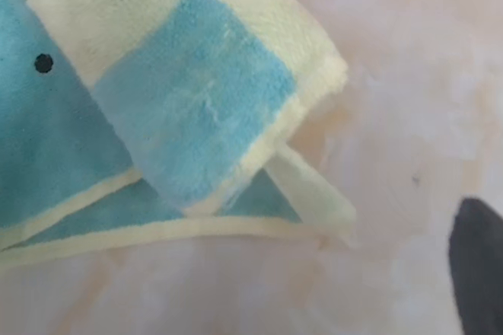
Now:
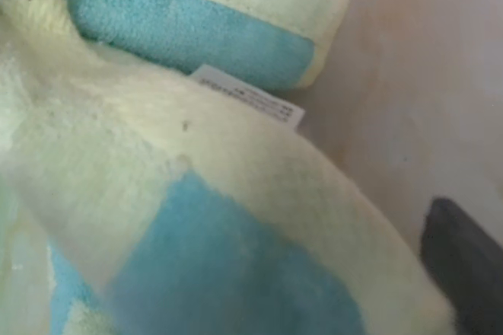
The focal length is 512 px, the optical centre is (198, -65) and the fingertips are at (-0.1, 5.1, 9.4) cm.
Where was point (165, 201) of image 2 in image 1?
out of view
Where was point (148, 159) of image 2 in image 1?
out of view
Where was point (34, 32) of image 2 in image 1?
out of view
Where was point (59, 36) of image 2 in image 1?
out of view
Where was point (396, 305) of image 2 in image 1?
[316, 74]
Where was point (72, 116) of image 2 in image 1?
out of view
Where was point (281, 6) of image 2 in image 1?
out of view
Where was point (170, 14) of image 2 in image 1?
out of view
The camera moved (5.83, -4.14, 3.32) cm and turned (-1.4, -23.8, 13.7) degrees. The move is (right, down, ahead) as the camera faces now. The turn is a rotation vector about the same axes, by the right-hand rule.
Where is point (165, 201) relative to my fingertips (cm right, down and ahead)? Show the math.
In image 1: out of view, so can't triangulate
Depth by eye ~ 9.1 cm
Right of the camera ~ -0.6 cm
Down from the camera ~ 4.4 cm
From the fingertips = (right, down, depth) - fingertips = (-0.6, 4.4, 9.1) - (-0.1, 5.1, 9.4) = (-0.5, -0.7, -0.3) cm
Between the fingers? yes
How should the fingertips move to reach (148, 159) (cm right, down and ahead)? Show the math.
In image 1: out of view, so can't triangulate
Depth by eye ~ 9.4 cm
Right of the camera ~ -0.9 cm
Down from the camera ~ 3.8 cm
From the fingertips = (right, down, depth) - fingertips = (-0.9, 3.8, 9.4) - (-0.1, 5.1, 9.4) = (-0.8, -1.3, 0.0) cm
Between the fingers? maybe
